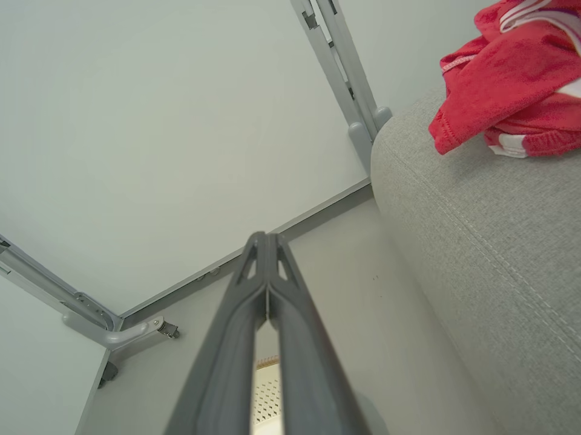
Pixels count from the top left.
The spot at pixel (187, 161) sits 0.715 m from the camera.
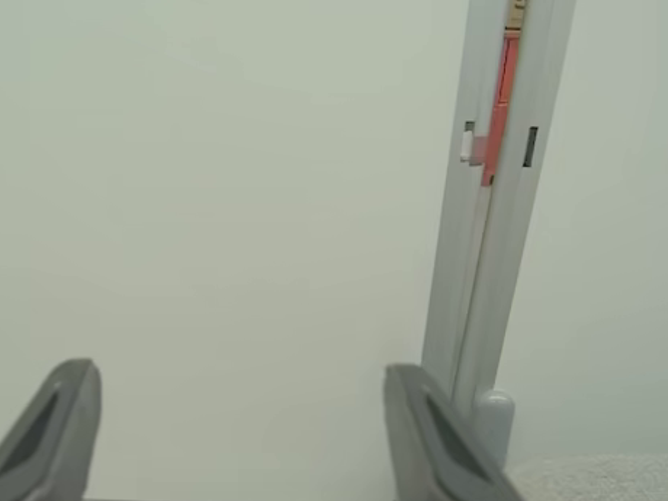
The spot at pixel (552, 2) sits 0.636 m from the camera.
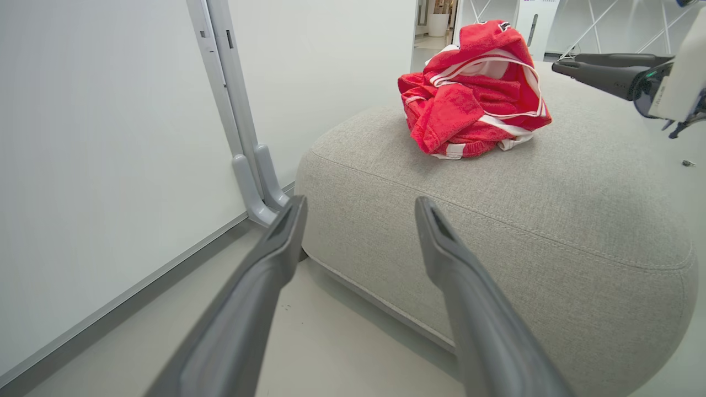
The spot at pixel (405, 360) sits 0.480 m from the camera.
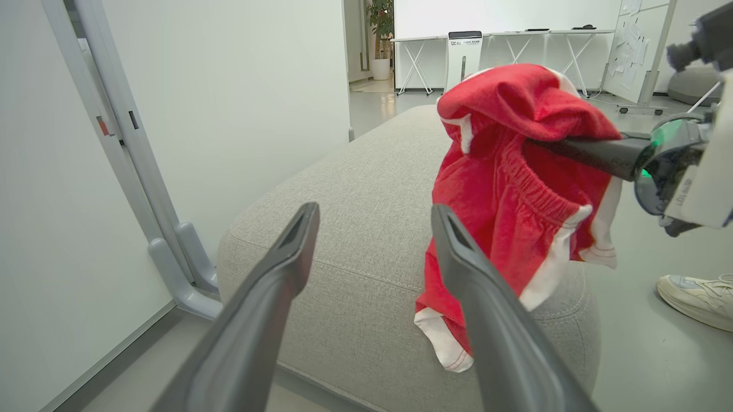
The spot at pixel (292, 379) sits 0.547 m from the camera.
